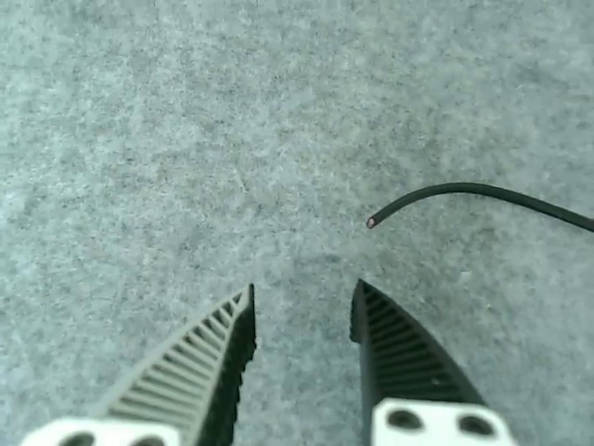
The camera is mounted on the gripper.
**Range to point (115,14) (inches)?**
8.4in

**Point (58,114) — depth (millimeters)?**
197mm

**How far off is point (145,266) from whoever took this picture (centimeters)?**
17.9cm

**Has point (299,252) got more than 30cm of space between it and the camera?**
nope

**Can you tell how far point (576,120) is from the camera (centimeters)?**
21.1cm

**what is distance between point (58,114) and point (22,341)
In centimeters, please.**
10.2cm

